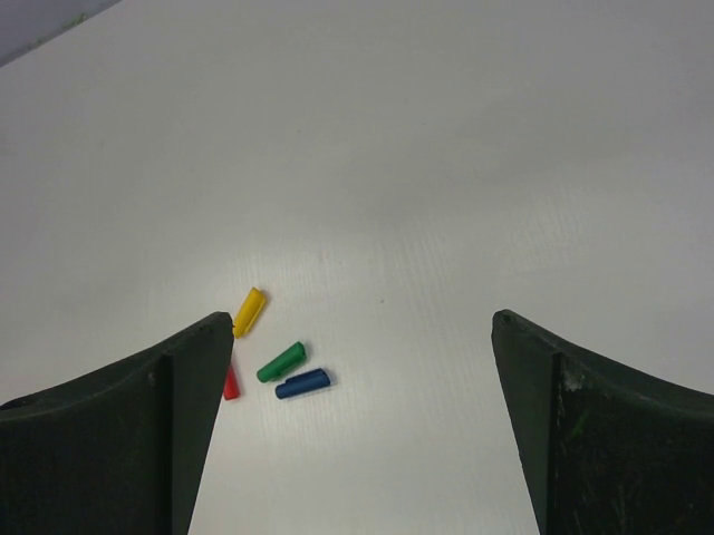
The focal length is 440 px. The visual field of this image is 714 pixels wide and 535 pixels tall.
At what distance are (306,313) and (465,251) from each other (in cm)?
12.6

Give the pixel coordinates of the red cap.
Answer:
(229, 382)

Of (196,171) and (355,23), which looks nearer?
(355,23)

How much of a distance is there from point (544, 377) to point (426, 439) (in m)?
0.20

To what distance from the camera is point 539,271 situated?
0.28 meters

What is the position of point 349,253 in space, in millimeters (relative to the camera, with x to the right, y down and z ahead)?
(-11, -15, 329)

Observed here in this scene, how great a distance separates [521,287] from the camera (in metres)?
0.28

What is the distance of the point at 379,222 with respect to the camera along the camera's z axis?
0.33 metres

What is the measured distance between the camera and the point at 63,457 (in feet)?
0.22

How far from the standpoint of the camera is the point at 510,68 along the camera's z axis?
1.026ft

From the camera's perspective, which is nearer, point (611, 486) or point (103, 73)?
point (611, 486)

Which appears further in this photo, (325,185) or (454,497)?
(325,185)

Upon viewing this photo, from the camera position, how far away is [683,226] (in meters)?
0.26

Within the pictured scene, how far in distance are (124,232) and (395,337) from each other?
28.6 centimetres

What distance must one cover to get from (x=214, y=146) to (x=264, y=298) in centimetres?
15.5

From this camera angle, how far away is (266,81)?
39.1cm

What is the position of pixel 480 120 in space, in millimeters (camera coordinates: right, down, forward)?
(83, -109, 313)

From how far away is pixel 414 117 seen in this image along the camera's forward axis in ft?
1.09
